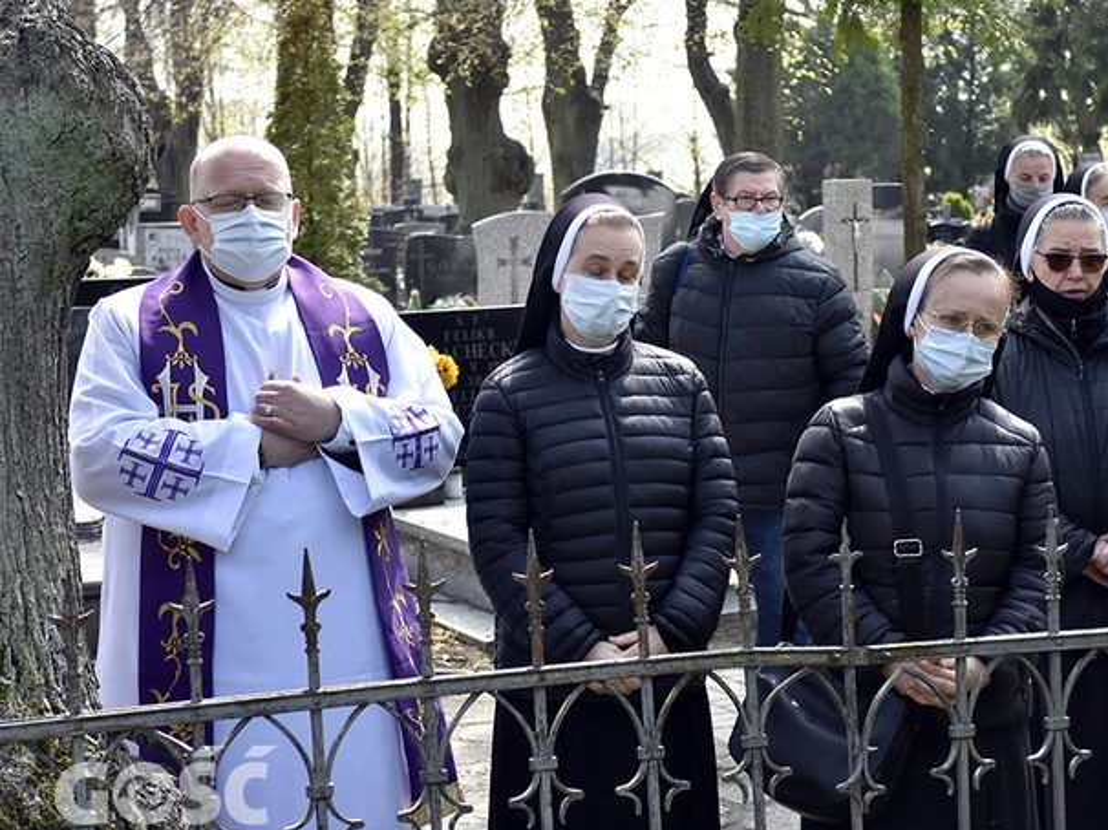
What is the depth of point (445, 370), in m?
10.23
